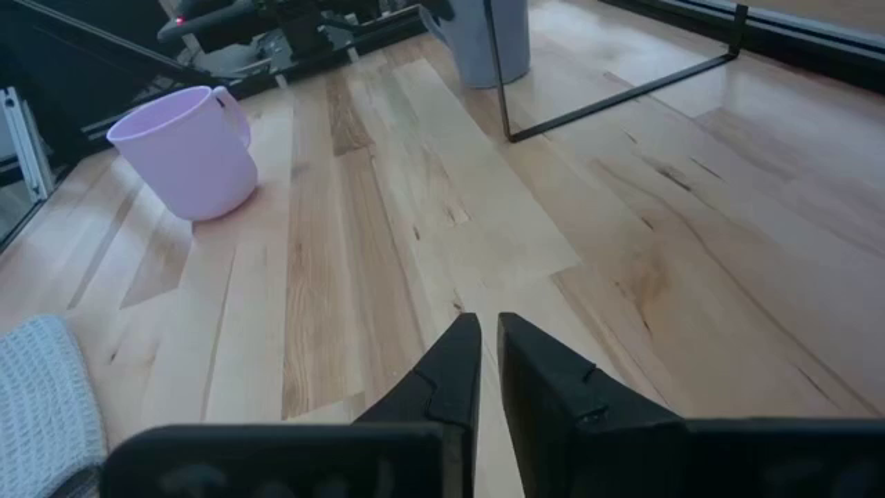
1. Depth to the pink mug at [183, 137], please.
That's 34.2 cm.
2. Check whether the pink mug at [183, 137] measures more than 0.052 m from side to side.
Yes
